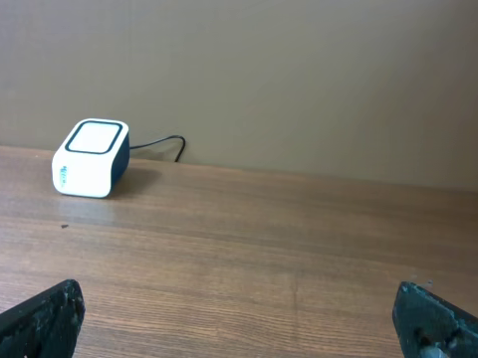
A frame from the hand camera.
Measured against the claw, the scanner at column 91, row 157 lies left.
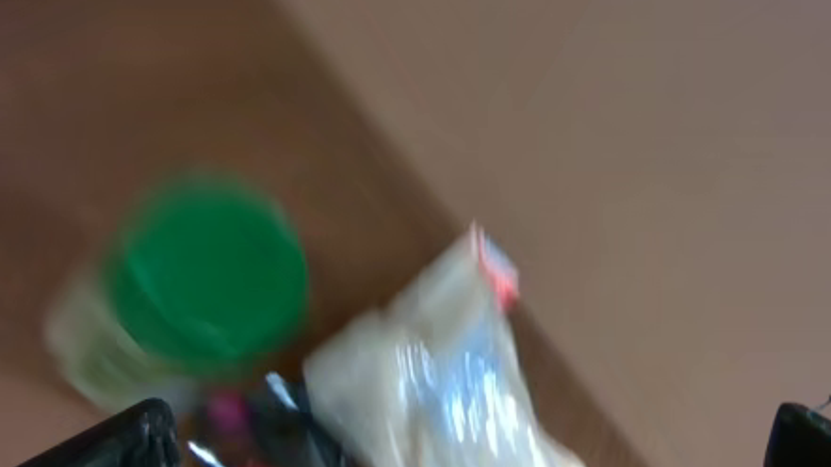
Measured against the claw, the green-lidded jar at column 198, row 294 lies left.
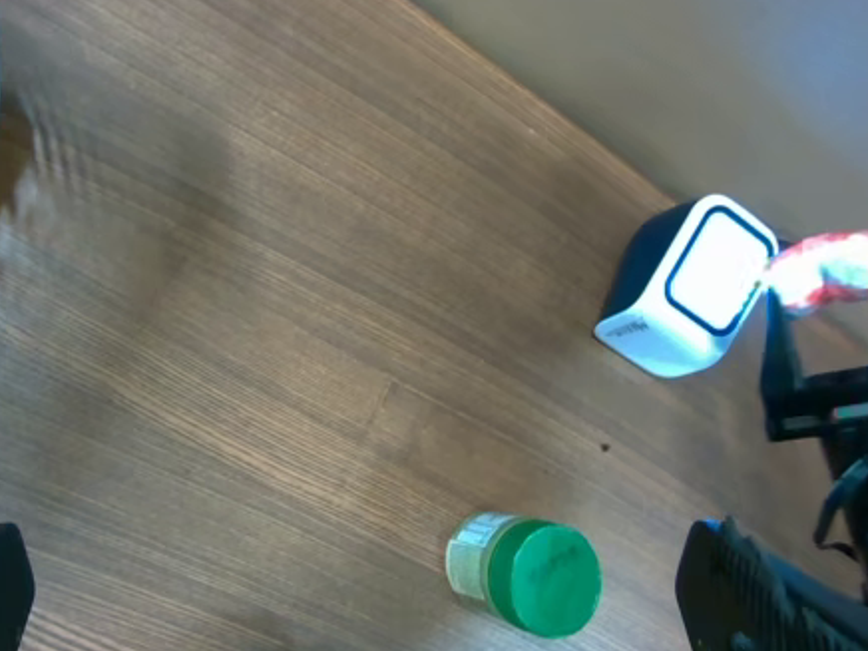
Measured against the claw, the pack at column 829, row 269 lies right.
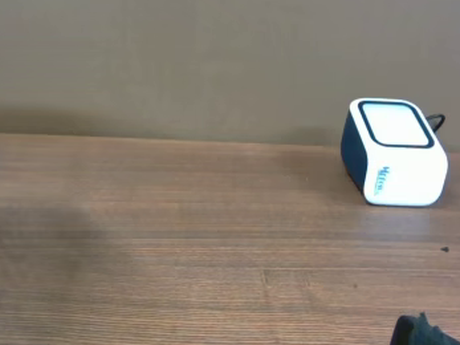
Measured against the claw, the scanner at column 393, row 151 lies right.
